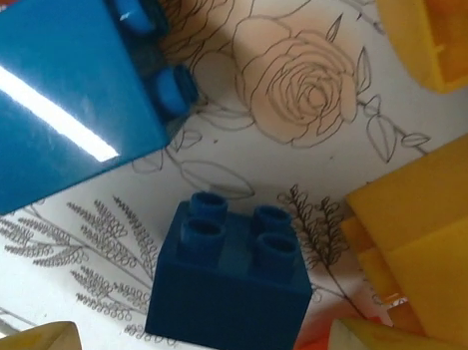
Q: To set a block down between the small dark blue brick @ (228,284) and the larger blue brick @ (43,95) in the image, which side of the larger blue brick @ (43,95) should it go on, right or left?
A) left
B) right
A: B
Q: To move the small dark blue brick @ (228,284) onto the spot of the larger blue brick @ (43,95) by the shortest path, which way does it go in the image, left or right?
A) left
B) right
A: A
